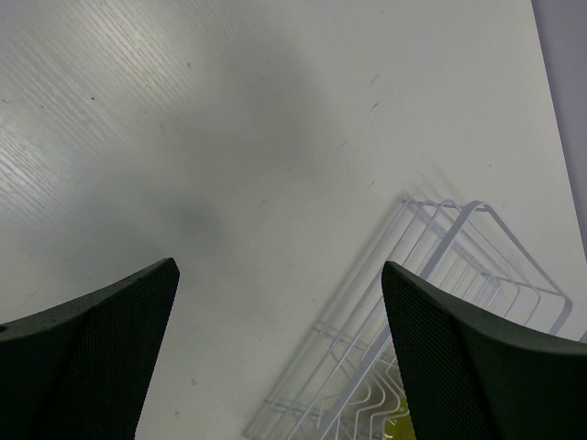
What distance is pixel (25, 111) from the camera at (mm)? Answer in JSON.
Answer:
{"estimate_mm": 256}
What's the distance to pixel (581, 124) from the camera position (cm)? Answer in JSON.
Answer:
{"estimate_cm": 53.0}
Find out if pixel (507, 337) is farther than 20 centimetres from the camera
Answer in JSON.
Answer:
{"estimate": false}
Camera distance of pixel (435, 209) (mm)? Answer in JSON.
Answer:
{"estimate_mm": 471}
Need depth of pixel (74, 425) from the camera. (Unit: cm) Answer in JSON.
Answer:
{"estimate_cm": 8.2}
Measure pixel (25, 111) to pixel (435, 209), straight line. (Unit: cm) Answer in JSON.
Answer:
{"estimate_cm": 44.2}
